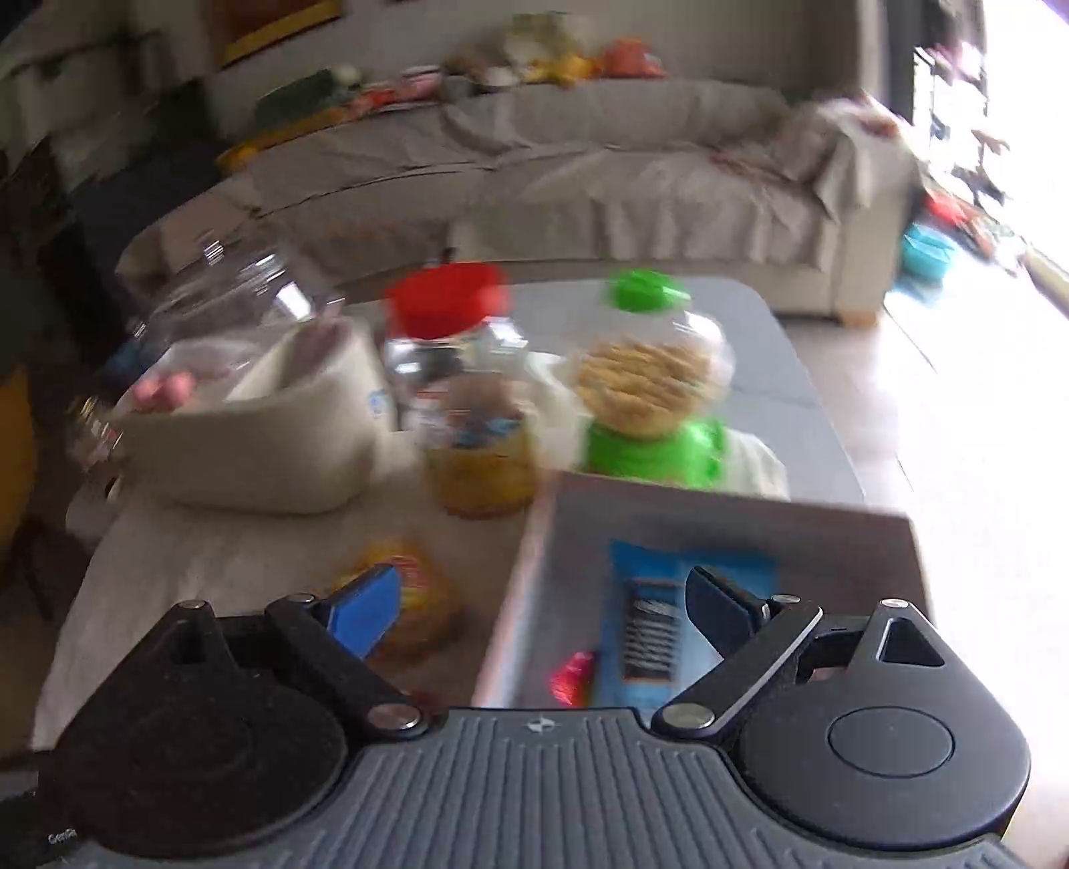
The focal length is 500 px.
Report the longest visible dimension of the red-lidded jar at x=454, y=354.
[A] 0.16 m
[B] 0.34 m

[A] 0.16 m

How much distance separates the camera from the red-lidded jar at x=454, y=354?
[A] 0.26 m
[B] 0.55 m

[A] 0.26 m

